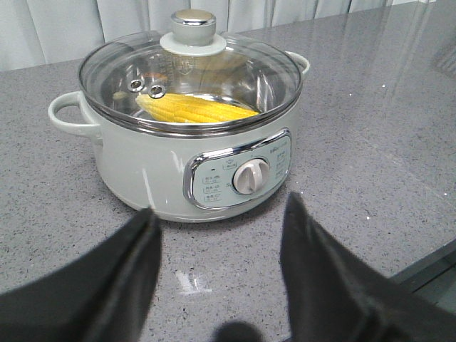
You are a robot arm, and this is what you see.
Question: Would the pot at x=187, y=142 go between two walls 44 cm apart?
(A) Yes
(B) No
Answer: (A) Yes

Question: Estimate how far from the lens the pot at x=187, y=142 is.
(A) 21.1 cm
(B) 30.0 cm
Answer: (B) 30.0 cm

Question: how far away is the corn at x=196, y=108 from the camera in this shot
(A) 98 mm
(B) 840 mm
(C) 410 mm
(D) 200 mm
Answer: (C) 410 mm

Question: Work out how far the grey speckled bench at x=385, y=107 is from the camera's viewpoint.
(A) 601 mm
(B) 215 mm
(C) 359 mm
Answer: (A) 601 mm

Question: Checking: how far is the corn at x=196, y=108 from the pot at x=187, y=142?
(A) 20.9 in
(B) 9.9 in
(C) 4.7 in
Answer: (C) 4.7 in

